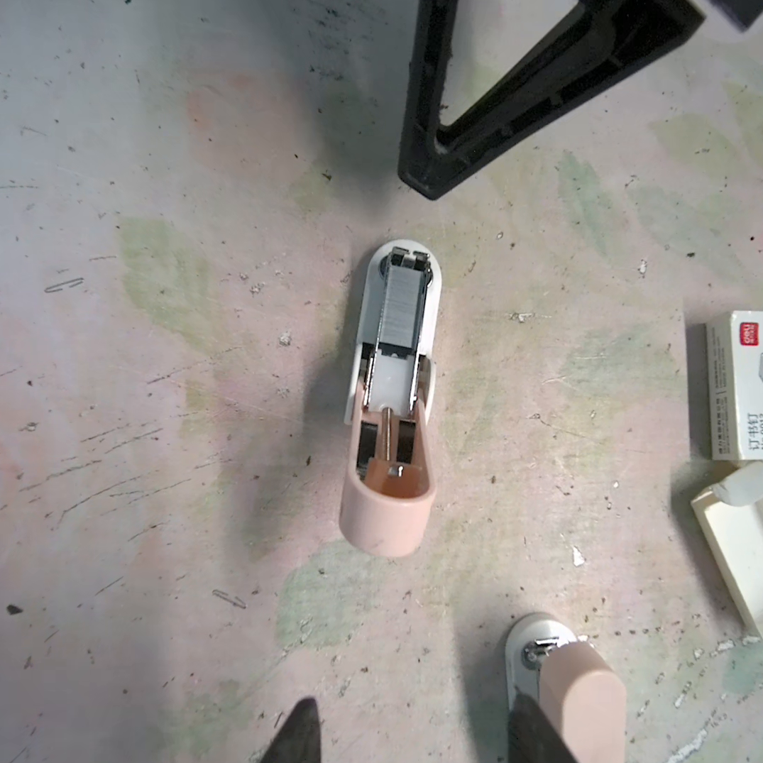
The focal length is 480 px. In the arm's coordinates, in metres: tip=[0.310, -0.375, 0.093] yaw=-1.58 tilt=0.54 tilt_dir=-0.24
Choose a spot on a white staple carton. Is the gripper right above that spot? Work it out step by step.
White staple carton: pixel (754, 386)
Spot straight below the gripper: (376, 600)
Gap right in the picture: about 0.147 m
Gap up in the picture: about 0.074 m
Picture right, in the arm's axes = (cos(yaw), sin(yaw)) = (cos(-1.58), sin(-1.58)) = (-0.009, -1.000)
Picture up, in the arm's axes = (-sin(yaw), cos(yaw)) = (1.000, -0.009)
Move = gap right * picture right + gap up * picture up = 0.147 * (-0.009, -1.000) + 0.074 * (1.000, -0.009) = (0.073, -0.148) m
Goal = tip + move = (0.310, -0.375) + (0.073, -0.148) = (0.383, -0.523) m
Length of the move = sqrt(0.073^2 + (-0.148)^2) = 0.165 m
Lined up (within 0.02 m)? 0.165 >= 0.02, so no
